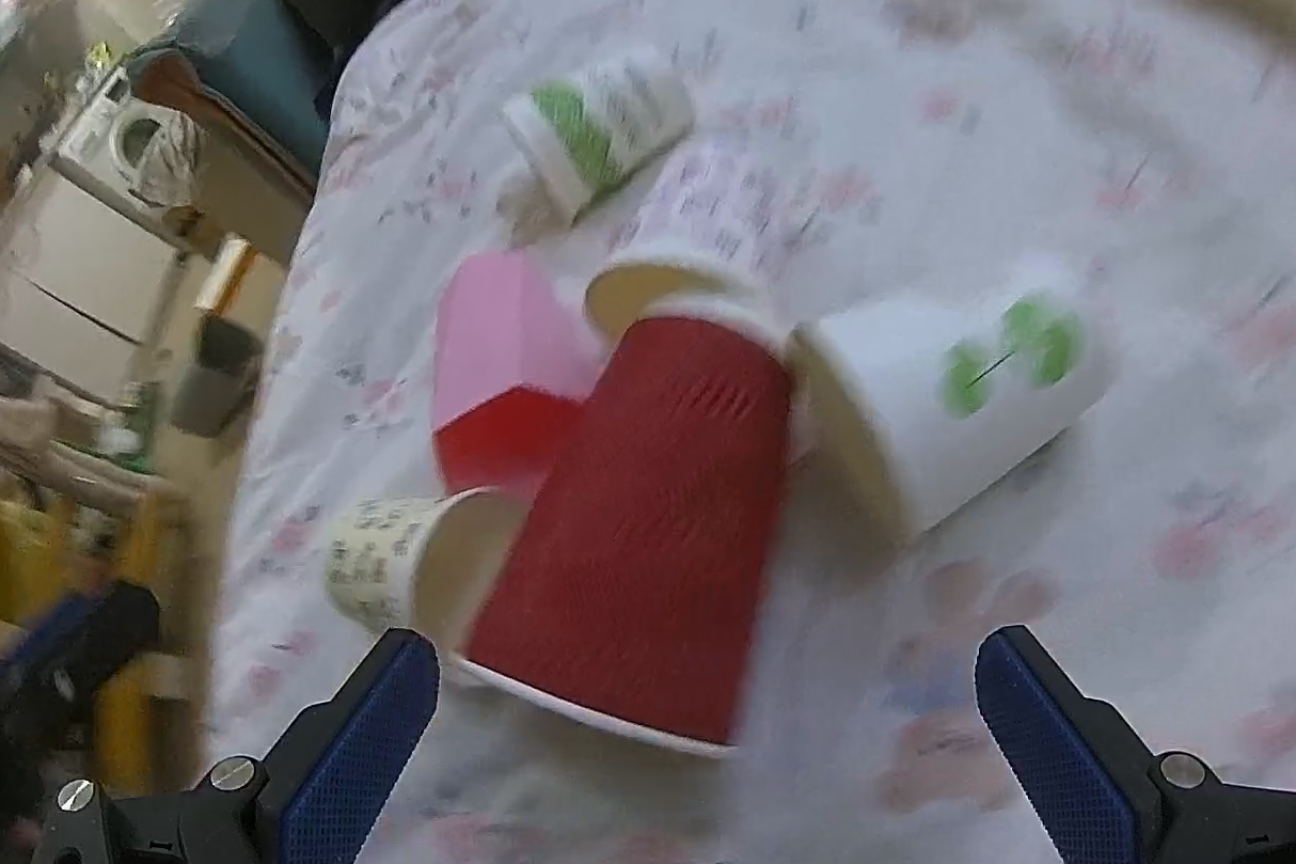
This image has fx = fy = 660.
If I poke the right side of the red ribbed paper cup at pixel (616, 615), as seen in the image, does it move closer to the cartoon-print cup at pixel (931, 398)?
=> No.
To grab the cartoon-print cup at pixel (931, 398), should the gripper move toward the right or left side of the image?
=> Right.
